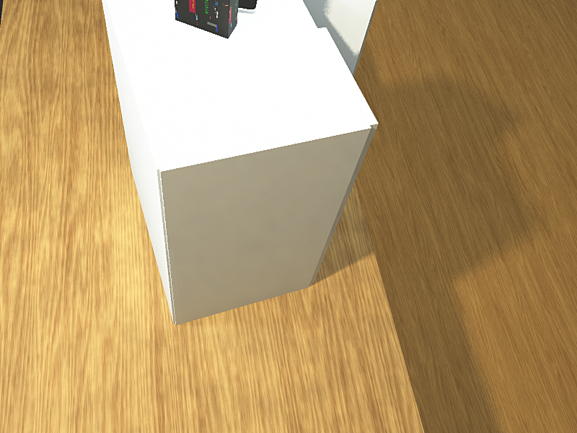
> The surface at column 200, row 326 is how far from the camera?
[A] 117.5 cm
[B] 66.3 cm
[A] 117.5 cm
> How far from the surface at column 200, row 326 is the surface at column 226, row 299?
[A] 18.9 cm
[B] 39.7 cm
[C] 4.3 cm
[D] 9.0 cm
[D] 9.0 cm
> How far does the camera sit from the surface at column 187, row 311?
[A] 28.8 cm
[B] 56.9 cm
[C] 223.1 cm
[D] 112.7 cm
[D] 112.7 cm
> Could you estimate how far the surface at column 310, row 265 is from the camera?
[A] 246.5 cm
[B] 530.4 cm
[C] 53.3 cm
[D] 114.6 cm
[D] 114.6 cm
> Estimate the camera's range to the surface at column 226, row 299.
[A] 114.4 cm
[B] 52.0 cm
[A] 114.4 cm
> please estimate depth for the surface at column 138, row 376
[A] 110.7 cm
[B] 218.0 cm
[A] 110.7 cm
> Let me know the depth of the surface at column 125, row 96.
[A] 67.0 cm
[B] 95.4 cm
[B] 95.4 cm
